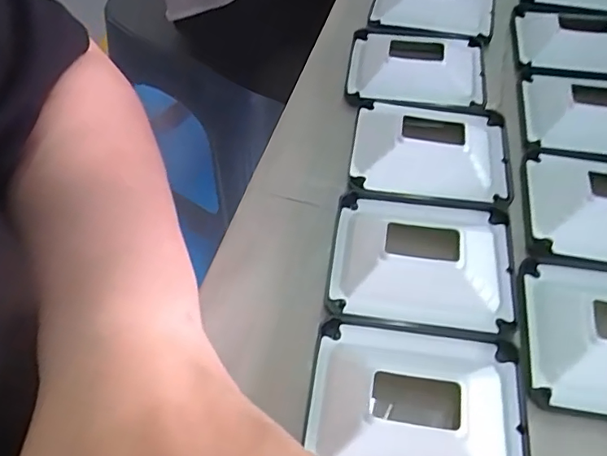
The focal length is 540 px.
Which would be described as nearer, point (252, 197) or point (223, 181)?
point (252, 197)

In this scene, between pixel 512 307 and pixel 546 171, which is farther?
pixel 546 171

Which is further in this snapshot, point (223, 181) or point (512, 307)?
point (223, 181)

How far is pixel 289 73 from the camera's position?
0.671m

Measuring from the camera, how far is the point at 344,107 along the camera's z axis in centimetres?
31.9

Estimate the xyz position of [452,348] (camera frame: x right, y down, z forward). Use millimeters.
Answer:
(61, 49, 221)

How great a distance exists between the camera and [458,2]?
1.206ft

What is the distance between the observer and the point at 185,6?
0.676 m

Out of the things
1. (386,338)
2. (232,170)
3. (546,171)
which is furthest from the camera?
(232,170)

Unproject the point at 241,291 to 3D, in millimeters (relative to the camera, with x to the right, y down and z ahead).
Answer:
(-30, 31, 263)

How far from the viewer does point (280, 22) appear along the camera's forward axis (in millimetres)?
600

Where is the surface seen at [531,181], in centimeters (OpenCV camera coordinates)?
(11.5, -2.4, 27.4)

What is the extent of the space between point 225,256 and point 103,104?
0.088m

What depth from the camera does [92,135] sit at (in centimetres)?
22.3

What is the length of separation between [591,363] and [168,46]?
0.742 m

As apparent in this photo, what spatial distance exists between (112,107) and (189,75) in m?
0.576

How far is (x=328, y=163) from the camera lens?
28.0 centimetres

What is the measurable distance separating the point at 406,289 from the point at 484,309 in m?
0.033

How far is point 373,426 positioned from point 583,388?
82mm

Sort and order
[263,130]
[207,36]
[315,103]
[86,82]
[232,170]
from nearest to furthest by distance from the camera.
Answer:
[86,82] < [315,103] < [207,36] < [263,130] < [232,170]

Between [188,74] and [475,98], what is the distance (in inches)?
22.31

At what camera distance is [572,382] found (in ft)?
0.675

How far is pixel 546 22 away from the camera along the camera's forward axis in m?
0.359
